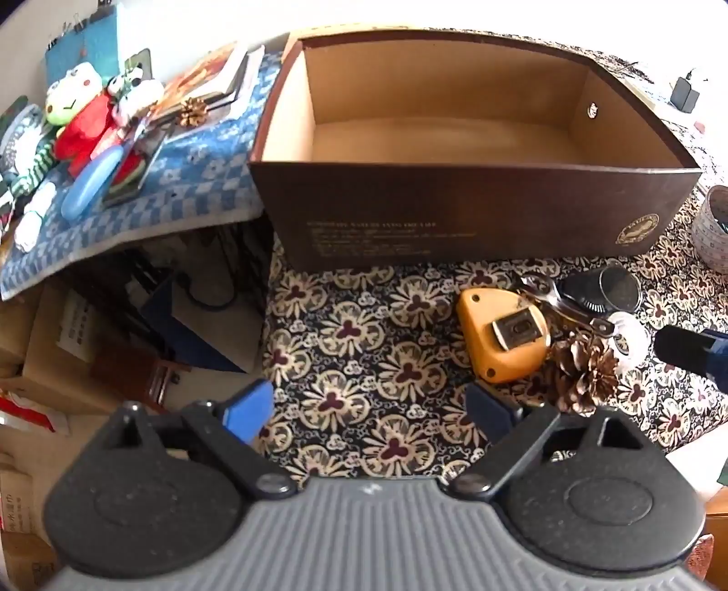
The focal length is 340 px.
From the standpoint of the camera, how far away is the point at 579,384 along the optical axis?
17.3 centimetres

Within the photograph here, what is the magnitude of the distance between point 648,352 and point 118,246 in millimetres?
570

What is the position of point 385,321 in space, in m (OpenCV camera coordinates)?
(0.007, 0.013, 0.232)

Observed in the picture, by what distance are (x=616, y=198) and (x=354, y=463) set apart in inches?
9.21

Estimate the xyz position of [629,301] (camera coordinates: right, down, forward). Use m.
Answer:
(0.202, -0.001, 0.214)

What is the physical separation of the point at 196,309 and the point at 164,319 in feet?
0.299

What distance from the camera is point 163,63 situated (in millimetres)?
504

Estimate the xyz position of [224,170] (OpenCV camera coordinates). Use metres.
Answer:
(-0.174, -0.152, 0.342)

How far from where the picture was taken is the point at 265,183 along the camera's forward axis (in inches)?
6.58

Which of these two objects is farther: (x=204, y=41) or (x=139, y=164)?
(x=204, y=41)

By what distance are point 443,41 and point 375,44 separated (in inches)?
2.65

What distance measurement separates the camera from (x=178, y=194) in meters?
0.327

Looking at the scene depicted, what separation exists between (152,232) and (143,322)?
63.6cm

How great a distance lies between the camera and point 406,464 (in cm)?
18.7

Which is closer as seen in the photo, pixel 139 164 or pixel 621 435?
pixel 621 435

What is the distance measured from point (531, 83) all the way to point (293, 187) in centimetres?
29.2

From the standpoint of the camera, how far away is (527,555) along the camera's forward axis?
1.55 inches

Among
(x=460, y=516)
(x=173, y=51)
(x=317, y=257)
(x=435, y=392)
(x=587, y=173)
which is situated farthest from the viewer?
(x=173, y=51)

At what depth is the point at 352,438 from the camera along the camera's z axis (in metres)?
0.196

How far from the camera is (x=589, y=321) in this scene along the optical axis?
193mm

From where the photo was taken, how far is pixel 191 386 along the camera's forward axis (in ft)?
3.252

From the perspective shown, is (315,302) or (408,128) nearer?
(315,302)

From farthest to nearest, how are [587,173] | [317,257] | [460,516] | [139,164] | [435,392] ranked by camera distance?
1. [139,164]
2. [317,257]
3. [435,392]
4. [587,173]
5. [460,516]
